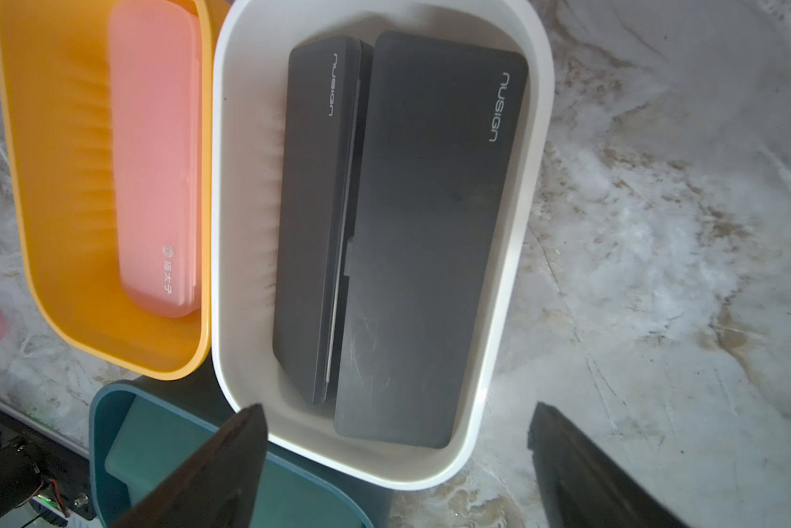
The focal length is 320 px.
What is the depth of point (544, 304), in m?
0.206
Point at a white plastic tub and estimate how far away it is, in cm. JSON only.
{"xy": [304, 2], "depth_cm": 15.8}
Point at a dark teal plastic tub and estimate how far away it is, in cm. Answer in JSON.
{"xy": [307, 495], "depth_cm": 21.3}
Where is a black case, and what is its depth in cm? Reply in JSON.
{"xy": [329, 72], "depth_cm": 15.9}
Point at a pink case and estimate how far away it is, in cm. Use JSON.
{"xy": [153, 35], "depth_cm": 21.5}
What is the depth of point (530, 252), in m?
0.202
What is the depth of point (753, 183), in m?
0.167
